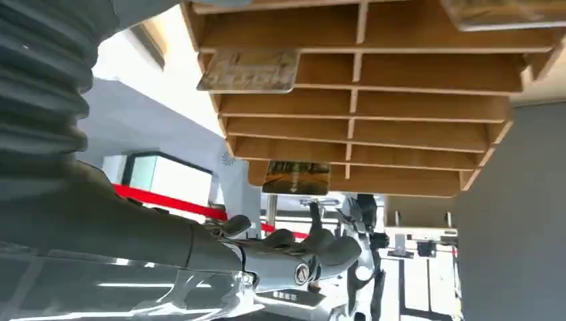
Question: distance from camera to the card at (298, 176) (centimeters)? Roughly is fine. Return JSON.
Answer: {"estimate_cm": 25}

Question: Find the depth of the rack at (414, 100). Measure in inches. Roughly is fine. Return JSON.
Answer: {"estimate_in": 8}

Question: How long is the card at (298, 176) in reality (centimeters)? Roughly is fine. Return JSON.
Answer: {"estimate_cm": 6}

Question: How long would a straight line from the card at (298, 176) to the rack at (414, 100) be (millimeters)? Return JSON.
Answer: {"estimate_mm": 108}

